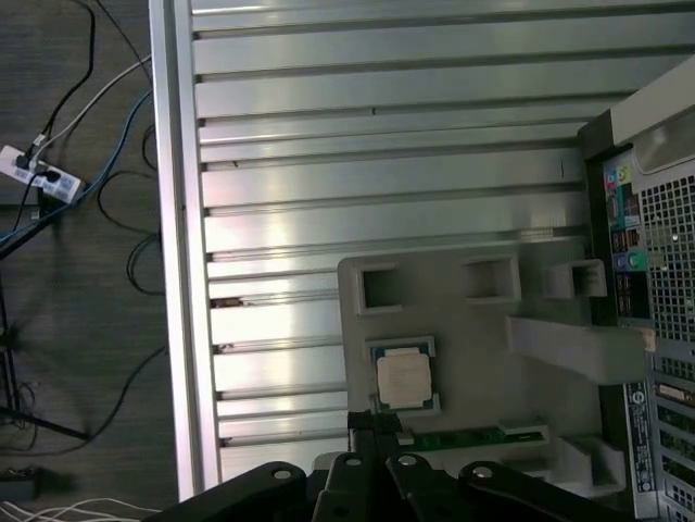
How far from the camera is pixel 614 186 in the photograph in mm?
352

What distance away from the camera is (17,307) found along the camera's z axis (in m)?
1.166

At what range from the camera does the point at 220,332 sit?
0.369 meters

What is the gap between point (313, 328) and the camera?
371 mm

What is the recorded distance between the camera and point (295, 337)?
1.216 feet

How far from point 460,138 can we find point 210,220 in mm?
232

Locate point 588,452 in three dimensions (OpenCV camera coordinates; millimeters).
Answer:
(188, 146, 332)

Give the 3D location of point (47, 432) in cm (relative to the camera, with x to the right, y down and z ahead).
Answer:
(-81.6, 45.0, 115.4)

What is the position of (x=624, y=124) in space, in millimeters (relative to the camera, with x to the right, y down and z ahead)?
(205, -104, 313)

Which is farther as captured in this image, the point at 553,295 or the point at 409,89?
the point at 409,89

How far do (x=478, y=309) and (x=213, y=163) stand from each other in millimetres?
264

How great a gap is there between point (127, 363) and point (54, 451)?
30.7cm

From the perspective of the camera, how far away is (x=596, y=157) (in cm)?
35.4

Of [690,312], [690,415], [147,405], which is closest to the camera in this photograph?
[690,312]

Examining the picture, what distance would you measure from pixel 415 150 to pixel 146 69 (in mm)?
1125

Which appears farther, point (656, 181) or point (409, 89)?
point (409, 89)

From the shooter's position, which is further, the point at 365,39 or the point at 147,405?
the point at 147,405

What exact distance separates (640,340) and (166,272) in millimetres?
345

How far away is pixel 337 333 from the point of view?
1.216 ft

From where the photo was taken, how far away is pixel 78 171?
3.886ft

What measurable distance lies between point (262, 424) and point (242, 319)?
92 mm

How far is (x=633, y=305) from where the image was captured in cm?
34.0

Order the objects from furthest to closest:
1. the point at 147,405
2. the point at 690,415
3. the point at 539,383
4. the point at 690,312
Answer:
the point at 147,405 > the point at 539,383 > the point at 690,415 > the point at 690,312
